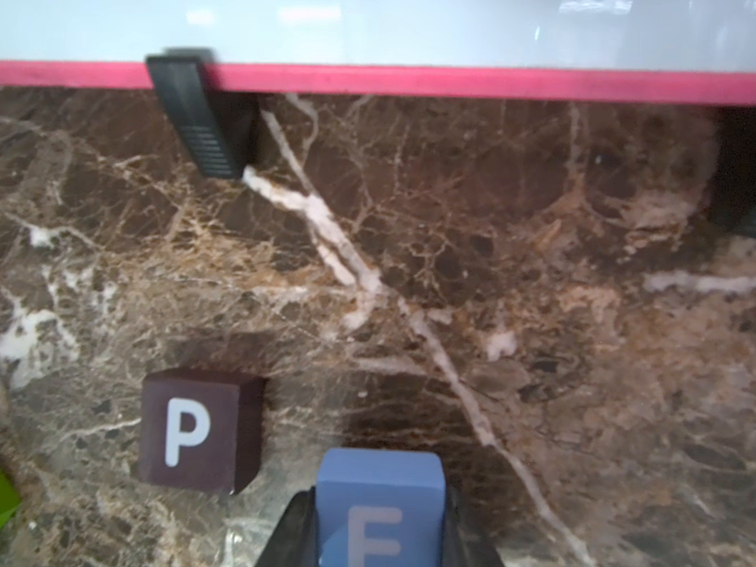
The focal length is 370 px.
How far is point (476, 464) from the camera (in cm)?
10.6
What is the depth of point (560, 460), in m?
0.103
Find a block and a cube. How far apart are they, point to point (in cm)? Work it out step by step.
Block: pixel (378, 490), depth ≈ 8.5 cm
Cube: pixel (203, 408), depth ≈ 10.3 cm
Difference across the image ≈ 5.0 cm
Depth difference = 10.3 − 8.5 = 1.8 cm
Total distance = √(difference across the image² + depth difference²) = √(5.0² + 1.8²) = 5.3 cm
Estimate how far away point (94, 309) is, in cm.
12.5
